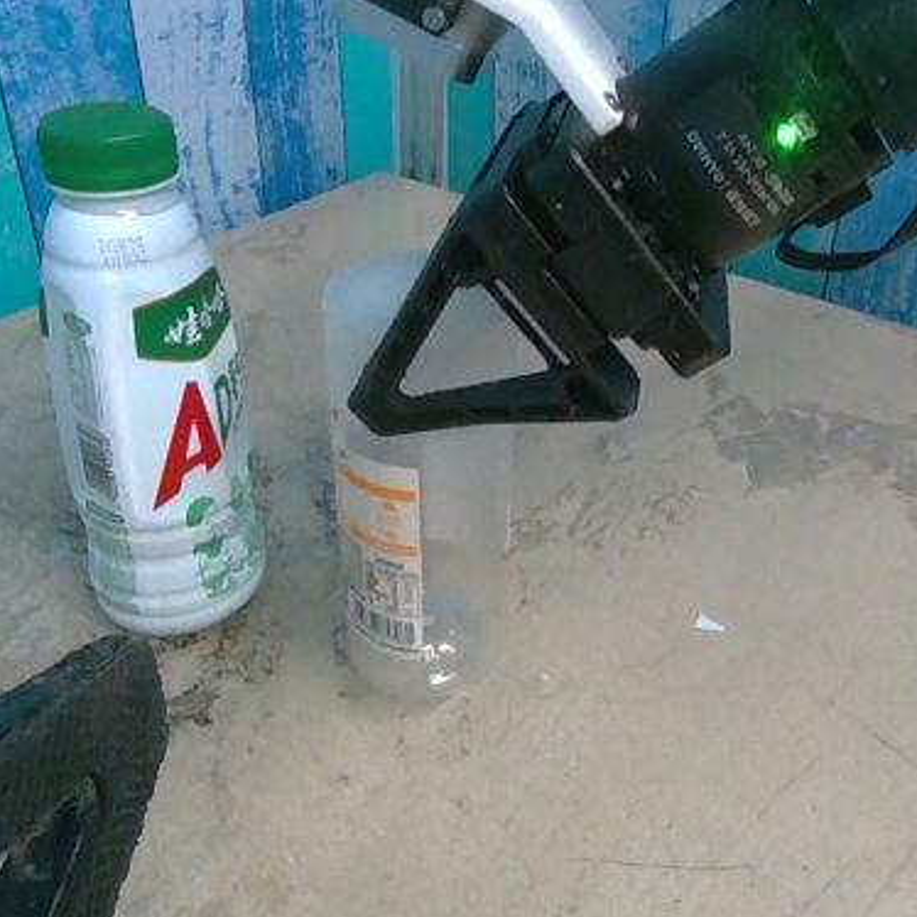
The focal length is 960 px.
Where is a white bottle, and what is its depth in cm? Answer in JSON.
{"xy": [133, 305], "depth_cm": 30.9}
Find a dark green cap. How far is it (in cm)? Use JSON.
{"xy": [96, 145], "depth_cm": 29.0}
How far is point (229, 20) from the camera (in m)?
0.694
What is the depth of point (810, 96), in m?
0.218
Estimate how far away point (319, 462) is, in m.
0.486
